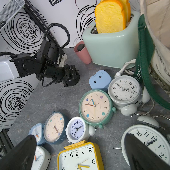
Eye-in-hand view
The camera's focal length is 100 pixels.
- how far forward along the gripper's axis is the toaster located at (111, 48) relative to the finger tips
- Estimated 309 mm.
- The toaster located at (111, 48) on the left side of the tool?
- No.
